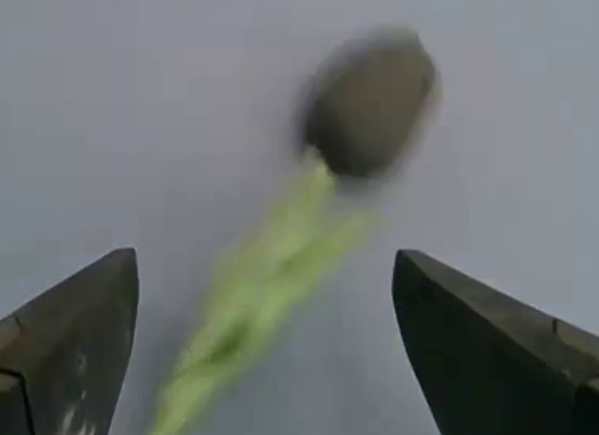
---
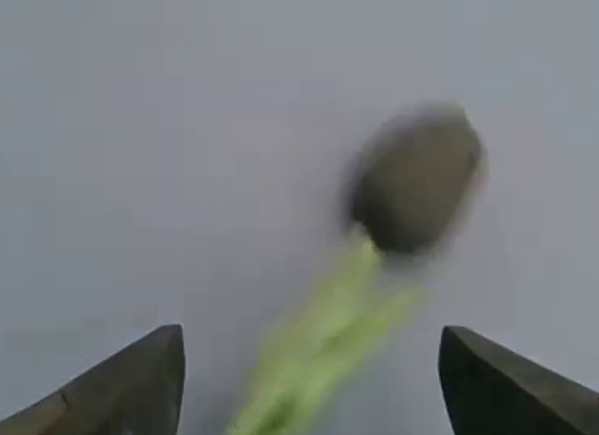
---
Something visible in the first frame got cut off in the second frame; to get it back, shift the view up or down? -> down
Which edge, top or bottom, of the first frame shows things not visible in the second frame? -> bottom
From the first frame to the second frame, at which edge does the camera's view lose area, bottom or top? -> bottom
